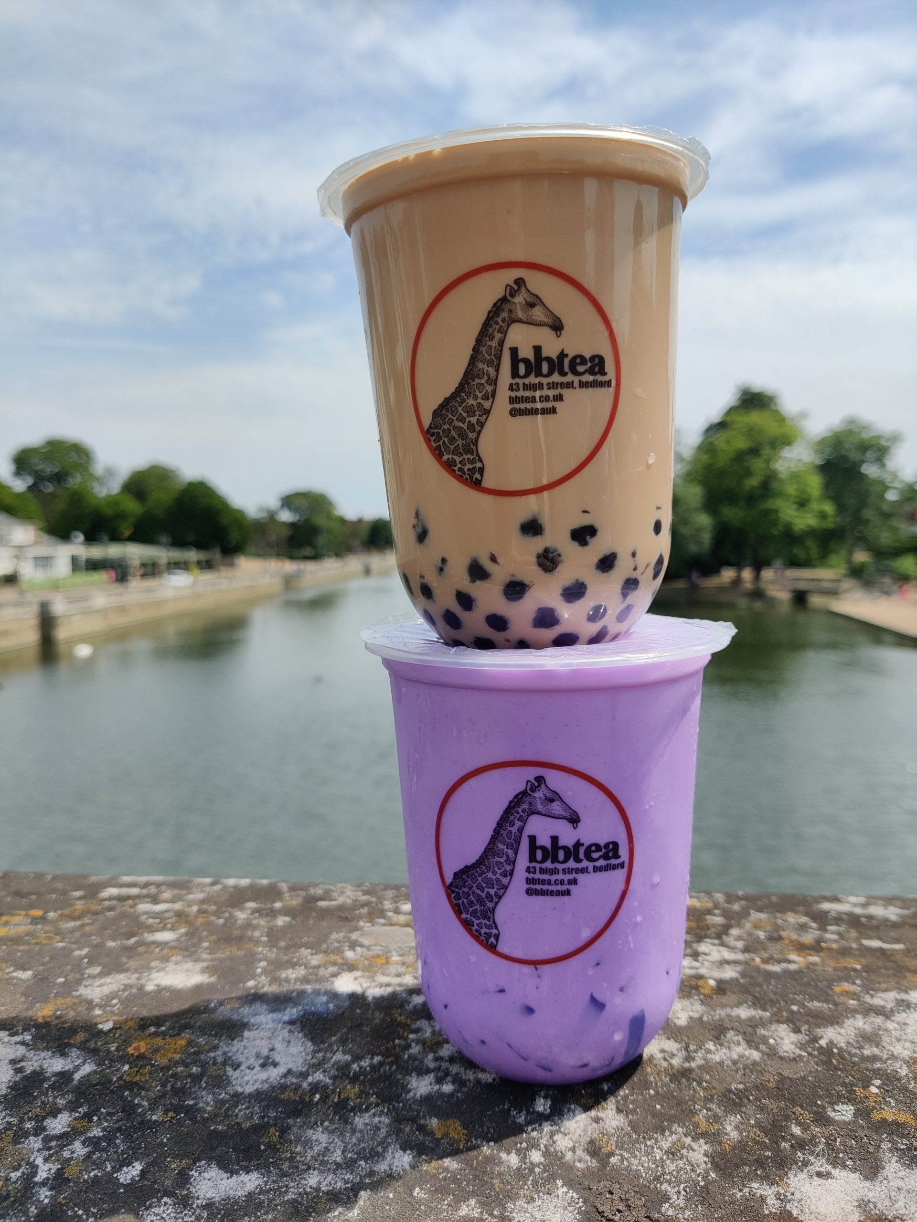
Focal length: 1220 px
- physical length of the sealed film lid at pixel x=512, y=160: 9 cm
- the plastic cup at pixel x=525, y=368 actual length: 13 cm
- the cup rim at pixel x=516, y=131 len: 9 cm
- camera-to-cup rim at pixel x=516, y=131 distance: 29 cm
